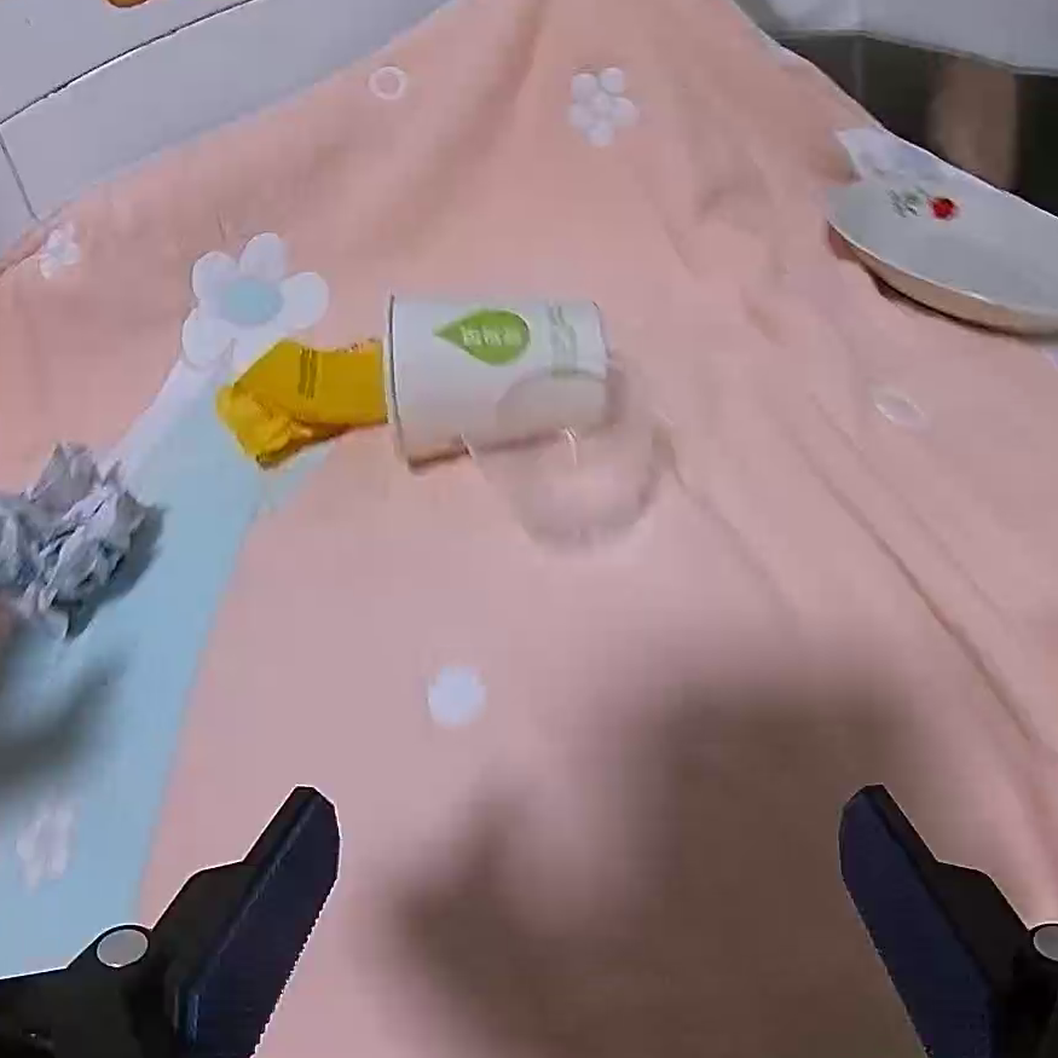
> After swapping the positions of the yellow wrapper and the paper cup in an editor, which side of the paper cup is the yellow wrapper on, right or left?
right
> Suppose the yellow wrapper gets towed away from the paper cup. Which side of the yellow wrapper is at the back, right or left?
right
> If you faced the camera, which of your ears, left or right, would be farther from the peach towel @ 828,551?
right
